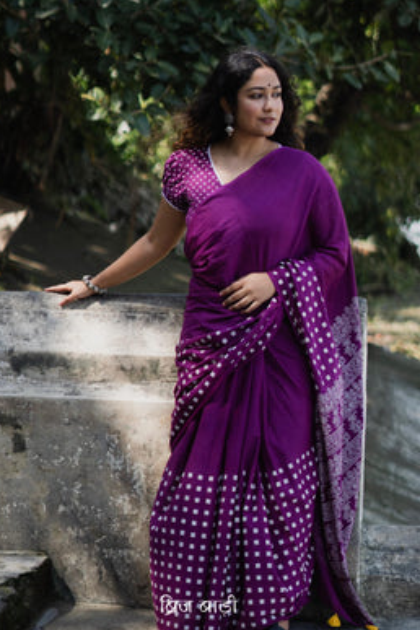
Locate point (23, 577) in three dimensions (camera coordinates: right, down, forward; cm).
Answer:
(-51, 71, 273)

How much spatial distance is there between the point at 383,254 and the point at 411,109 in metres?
6.24

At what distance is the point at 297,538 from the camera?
266cm

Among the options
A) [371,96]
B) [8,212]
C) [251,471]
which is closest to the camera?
[251,471]

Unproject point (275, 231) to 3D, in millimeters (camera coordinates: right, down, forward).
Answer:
(174, -220, 2637)

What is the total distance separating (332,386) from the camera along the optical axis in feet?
8.87

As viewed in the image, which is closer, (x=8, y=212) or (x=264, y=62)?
(x=264, y=62)

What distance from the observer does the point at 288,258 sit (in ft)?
8.75

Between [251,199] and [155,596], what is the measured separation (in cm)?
109

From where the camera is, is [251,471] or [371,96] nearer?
[251,471]

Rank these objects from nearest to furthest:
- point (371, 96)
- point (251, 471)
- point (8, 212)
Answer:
point (251, 471) < point (8, 212) < point (371, 96)

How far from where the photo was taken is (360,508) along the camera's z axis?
9.39 feet

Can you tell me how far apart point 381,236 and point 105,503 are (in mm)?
10623

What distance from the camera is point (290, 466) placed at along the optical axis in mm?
2647

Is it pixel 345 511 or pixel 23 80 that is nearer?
pixel 345 511

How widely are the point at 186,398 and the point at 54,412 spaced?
1.36 ft

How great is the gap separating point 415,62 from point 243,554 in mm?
4820

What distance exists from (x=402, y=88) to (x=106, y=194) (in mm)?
2547

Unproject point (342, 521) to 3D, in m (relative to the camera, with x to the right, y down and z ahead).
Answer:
(0.36, 0.57, 2.76)

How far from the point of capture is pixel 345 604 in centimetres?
278

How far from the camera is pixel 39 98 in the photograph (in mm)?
6044

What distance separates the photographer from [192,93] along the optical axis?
407 centimetres

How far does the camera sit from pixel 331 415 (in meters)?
2.70
